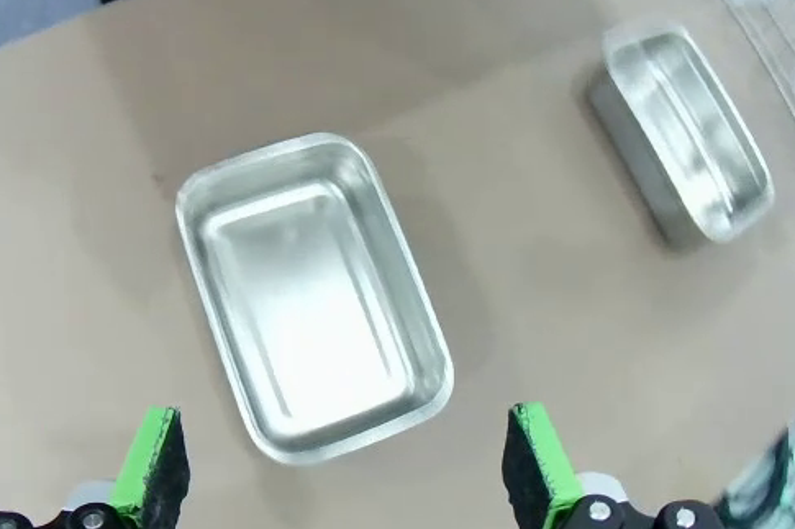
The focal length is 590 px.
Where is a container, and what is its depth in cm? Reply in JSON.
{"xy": [335, 357], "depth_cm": 39.0}
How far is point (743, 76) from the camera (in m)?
0.52
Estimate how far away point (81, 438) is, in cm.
35.6
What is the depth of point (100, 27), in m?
0.44
